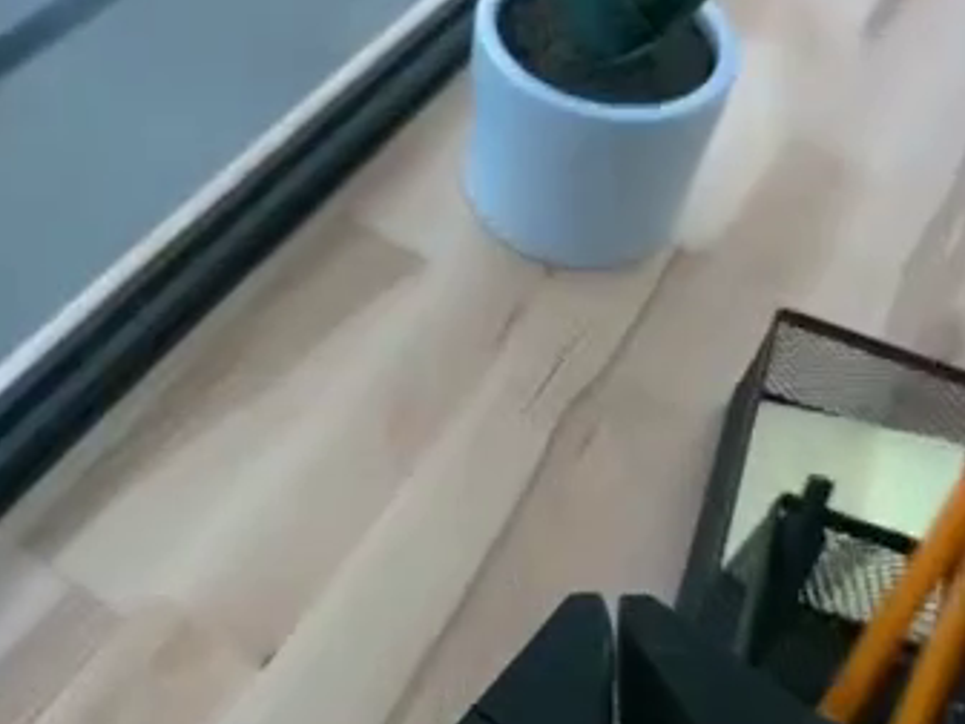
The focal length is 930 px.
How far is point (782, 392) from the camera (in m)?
0.336
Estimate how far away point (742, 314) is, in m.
0.368
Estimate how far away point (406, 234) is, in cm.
36.4
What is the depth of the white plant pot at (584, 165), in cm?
33.6
